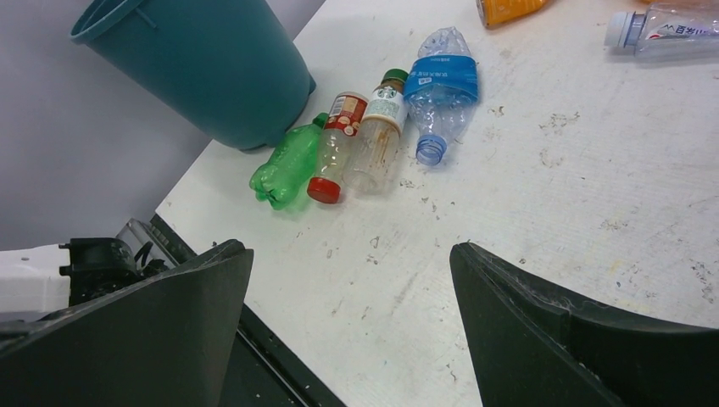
> Estimate the distance between the camera and the green bottle near (278, 180).
46.5 centimetres.
> Compute the depth of the blue-labelled bottle near (443, 84) in camera coordinates.
42.8 centimetres.
> Does the blue-labelled bottle near (443, 84) fit in 4.7 centimetres of space side to side?
No.
